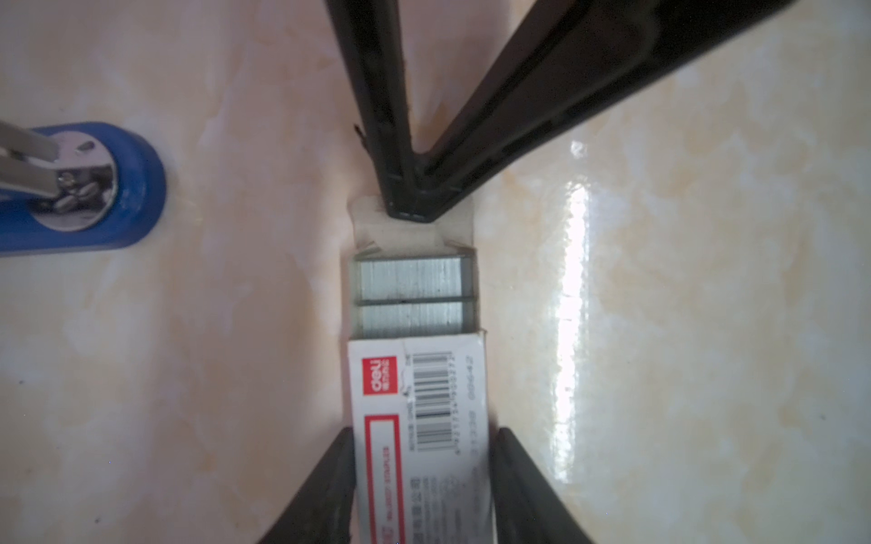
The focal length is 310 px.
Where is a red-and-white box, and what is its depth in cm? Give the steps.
Position in the image: (418, 380)
Edge pixels: (354, 445), (488, 438)
Size in the image = √((488 - 354)² + (445 - 438)²) = 134 px
Actual size ≈ 3.8 cm
Depth = focal length · actual size / size in the image = 310 · 3.8 / 134 = 8.8 cm
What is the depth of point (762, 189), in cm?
9.5
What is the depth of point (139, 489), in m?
0.099
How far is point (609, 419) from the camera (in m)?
0.095
